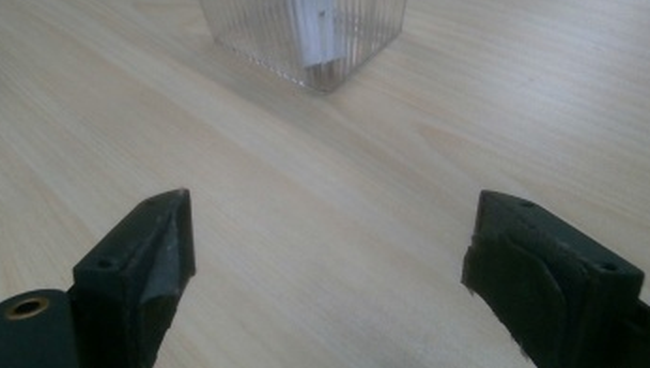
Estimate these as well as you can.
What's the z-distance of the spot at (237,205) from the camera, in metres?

0.190 m

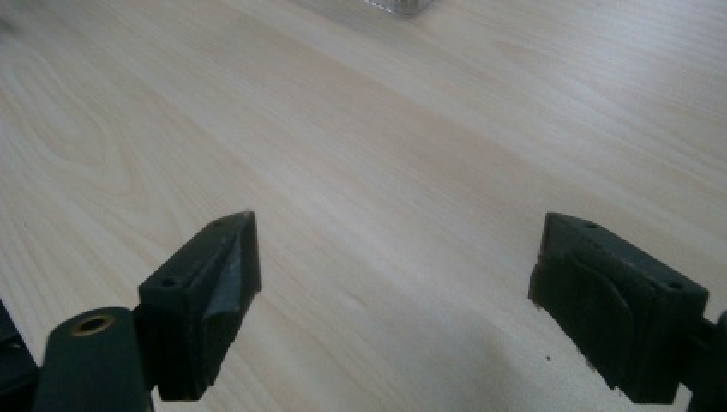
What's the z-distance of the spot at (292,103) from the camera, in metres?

0.198 m

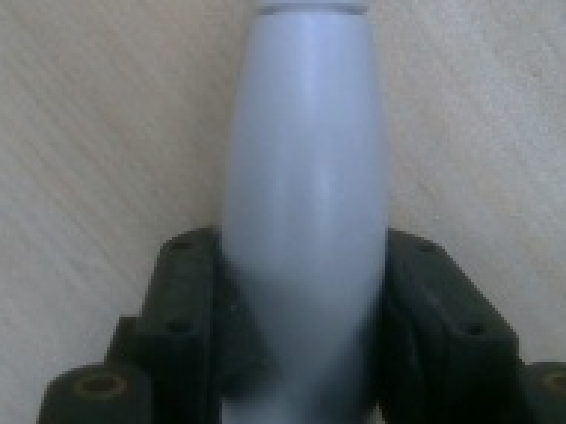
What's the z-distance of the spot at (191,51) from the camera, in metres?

0.106 m

